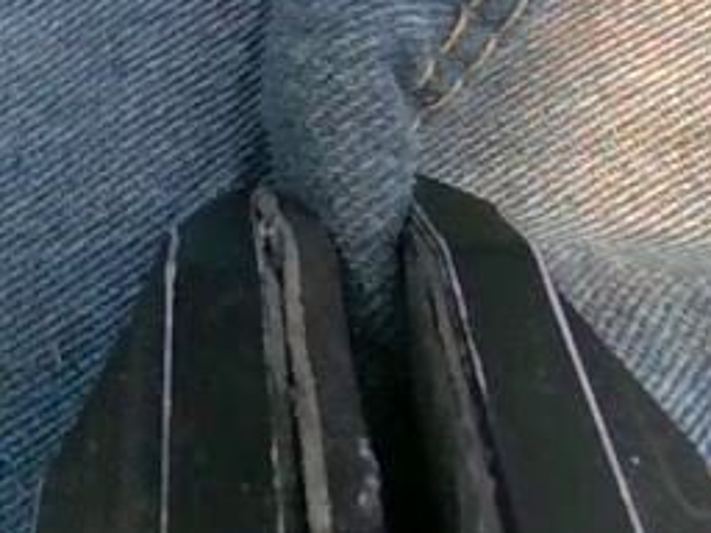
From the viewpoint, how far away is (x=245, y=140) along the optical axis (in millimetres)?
96

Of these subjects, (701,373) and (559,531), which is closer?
(559,531)

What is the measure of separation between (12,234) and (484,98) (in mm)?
44

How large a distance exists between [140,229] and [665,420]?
1.83 inches

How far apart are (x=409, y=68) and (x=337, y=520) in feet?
0.139

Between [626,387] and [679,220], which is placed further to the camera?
[679,220]

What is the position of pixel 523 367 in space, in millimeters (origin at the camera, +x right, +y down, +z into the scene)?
(10, 6, 70)

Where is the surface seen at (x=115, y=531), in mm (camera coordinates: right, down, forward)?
(-14, 15, 62)

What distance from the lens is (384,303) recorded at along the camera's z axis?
0.085 metres

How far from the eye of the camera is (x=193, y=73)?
96mm

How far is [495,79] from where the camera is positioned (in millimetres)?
99

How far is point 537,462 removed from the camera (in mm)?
65

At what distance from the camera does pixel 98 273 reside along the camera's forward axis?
93 mm

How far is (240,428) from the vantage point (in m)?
0.066

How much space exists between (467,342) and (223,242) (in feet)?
0.064

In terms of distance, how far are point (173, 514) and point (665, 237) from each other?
0.195 ft

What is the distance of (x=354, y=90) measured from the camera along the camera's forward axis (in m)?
0.088

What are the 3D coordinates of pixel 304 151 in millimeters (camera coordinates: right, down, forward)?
(-4, -9, 88)

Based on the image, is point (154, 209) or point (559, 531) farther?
point (154, 209)

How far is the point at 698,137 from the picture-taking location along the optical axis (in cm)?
10.6
